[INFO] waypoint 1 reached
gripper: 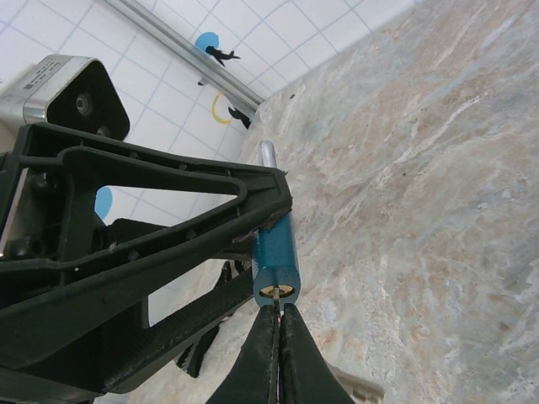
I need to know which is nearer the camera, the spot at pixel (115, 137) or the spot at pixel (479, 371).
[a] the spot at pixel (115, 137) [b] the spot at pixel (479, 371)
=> a
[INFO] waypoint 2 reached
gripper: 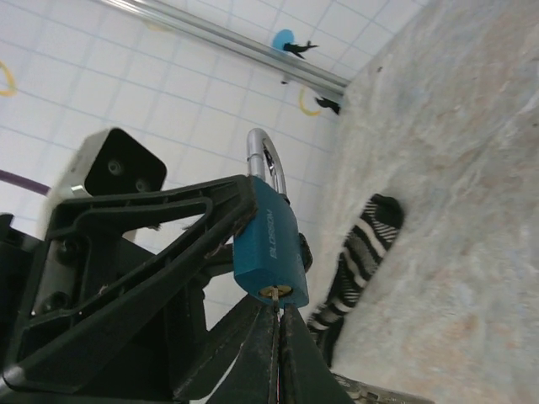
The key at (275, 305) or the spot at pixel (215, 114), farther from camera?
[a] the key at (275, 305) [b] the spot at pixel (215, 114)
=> b
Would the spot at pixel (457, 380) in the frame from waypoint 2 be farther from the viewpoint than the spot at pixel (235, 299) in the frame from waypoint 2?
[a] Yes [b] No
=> b
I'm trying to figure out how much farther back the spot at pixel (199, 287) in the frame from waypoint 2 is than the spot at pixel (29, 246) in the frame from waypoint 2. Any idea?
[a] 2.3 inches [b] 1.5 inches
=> b
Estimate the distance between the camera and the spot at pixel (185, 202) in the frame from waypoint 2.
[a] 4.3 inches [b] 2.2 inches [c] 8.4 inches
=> a
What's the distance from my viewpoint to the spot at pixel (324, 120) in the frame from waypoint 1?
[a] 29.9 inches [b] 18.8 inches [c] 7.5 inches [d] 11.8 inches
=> b
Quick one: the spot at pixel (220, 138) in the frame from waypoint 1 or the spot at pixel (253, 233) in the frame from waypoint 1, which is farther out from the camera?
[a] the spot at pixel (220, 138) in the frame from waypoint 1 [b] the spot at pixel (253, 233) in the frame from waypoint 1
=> a
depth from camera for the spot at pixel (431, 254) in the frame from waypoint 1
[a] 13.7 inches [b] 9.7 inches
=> b
